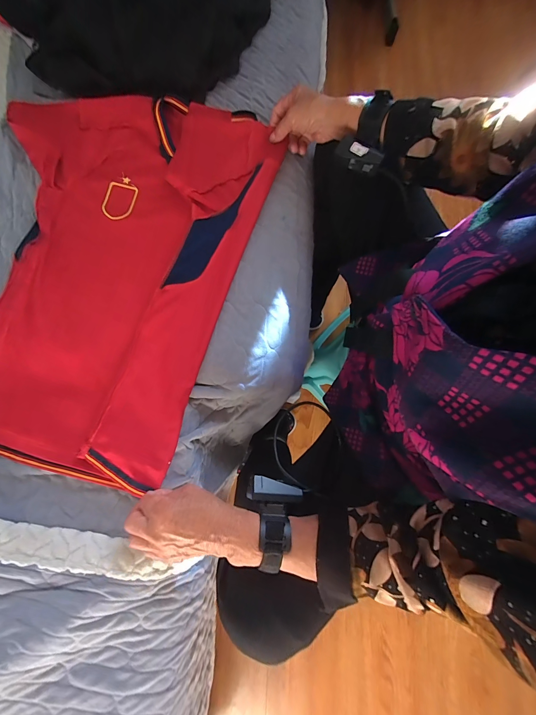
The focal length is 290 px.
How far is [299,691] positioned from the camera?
775mm

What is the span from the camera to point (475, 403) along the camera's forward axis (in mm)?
226

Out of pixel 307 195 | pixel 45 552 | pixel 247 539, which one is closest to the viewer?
pixel 247 539

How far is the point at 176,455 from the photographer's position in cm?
43.6

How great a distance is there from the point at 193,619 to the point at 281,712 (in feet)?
1.962

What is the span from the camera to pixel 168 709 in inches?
15.88

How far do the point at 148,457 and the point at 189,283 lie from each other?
0.873 ft

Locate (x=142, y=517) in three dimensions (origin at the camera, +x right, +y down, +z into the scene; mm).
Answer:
(-151, 185, 335)

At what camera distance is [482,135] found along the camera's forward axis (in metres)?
0.331

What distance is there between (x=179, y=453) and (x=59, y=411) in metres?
0.188

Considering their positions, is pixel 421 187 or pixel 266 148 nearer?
pixel 421 187

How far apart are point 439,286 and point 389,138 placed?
10.40 inches

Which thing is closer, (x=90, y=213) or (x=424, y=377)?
(x=424, y=377)

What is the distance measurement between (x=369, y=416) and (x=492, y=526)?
0.602ft

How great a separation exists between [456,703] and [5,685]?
41.02 inches

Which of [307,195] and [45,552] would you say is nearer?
[45,552]

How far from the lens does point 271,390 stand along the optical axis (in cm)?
47.3

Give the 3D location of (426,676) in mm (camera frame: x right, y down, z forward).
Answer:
(396, 811, 811)

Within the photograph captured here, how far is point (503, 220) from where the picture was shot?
0.799 ft

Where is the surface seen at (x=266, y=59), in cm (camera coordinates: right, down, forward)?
(-0.8, -57.8, 52.6)

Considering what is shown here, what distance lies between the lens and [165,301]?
0.432 meters

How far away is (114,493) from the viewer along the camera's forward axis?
0.406 meters

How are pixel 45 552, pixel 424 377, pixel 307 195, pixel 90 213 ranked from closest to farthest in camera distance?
pixel 424 377, pixel 45 552, pixel 90 213, pixel 307 195
